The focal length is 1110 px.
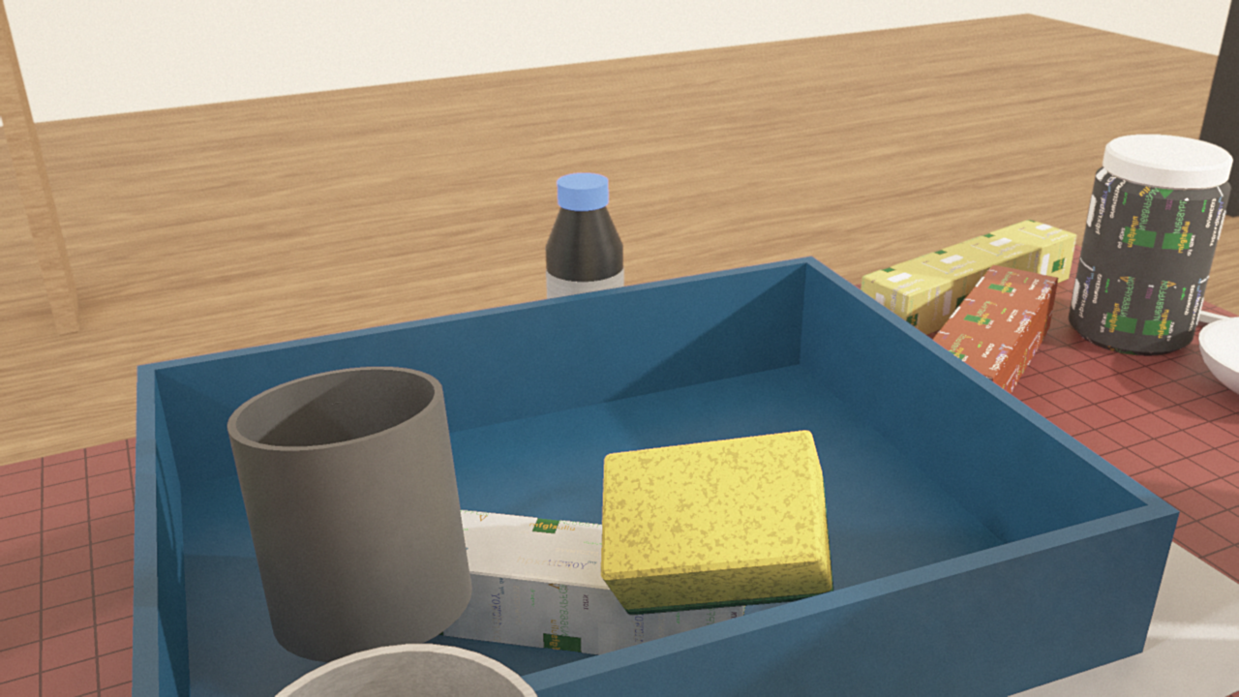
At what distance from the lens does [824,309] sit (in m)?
0.68

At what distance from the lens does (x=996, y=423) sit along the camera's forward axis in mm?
542

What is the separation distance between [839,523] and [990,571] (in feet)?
0.48

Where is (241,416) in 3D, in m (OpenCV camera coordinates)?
(-0.144, 0.026, 0.422)

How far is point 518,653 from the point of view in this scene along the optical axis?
1.593 feet

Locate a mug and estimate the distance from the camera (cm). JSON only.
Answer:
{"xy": [353, 510], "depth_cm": 39.3}

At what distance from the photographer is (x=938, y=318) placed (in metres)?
0.77

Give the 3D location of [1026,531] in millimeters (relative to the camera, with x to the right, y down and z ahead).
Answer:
(197, 89, 535)

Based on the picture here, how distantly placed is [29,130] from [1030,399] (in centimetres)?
243.4

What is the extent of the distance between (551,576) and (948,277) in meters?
0.42

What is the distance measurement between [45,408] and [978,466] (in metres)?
2.24

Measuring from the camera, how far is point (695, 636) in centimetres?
38.9

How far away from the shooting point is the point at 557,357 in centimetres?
65.7

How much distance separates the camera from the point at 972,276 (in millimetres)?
776

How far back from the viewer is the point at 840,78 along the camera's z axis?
486.7 centimetres

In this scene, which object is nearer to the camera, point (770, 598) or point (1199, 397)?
point (770, 598)

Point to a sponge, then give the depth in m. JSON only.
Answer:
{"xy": [715, 525], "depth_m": 0.434}

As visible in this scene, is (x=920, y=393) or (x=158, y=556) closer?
(x=158, y=556)
